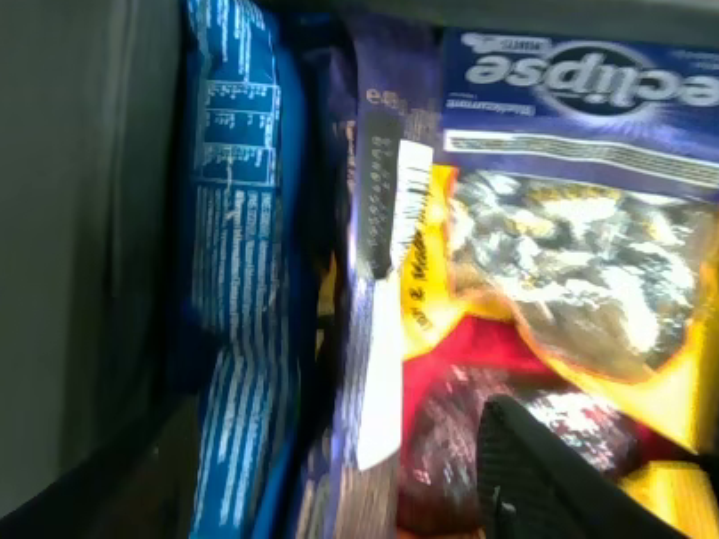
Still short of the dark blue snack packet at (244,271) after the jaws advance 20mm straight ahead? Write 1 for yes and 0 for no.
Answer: 1
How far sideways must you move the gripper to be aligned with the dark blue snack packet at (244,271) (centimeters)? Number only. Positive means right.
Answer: -2
